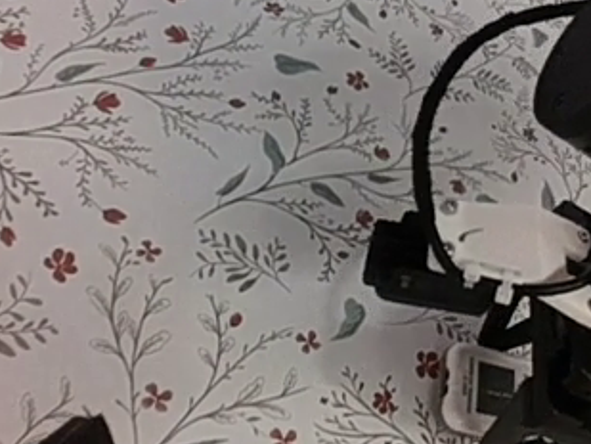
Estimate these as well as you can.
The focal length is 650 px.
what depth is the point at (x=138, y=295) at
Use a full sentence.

The distance from the camera to the point at (x=138, y=295) is 316 mm.

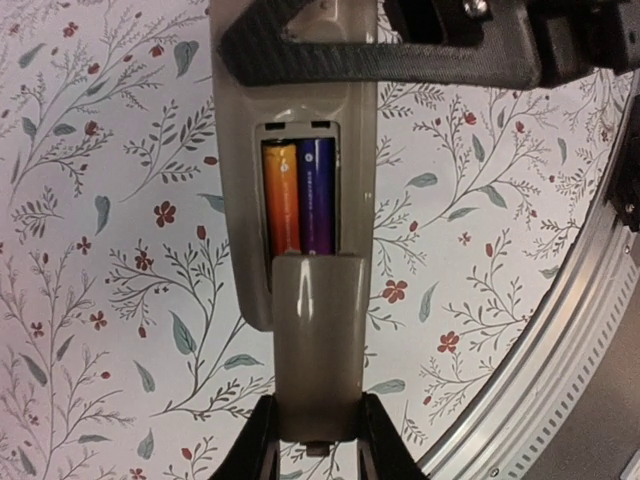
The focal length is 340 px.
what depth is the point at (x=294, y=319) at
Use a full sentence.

The distance from the camera to the point at (x=294, y=319) is 82 mm.

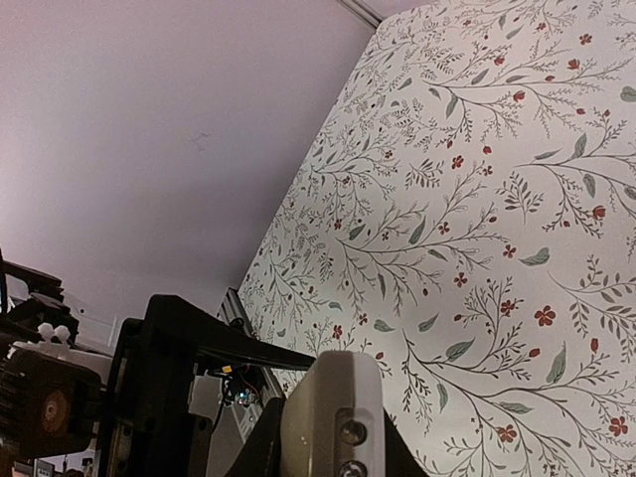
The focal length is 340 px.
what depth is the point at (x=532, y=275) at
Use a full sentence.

The distance from the camera to the point at (x=532, y=275) is 240 mm.

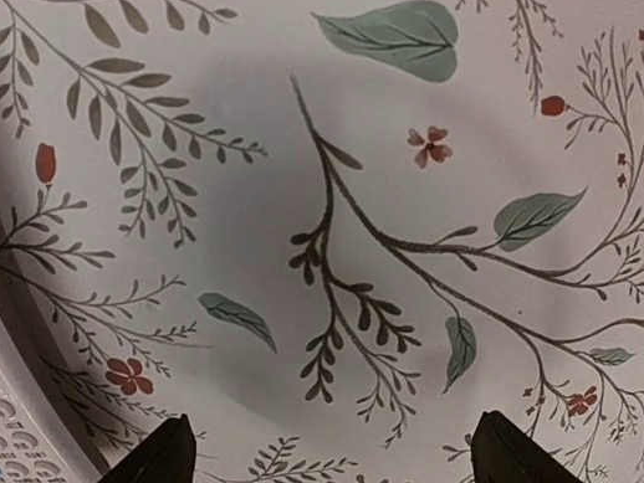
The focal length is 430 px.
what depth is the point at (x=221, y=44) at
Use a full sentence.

The distance from the camera to the point at (x=221, y=44) is 84 mm.

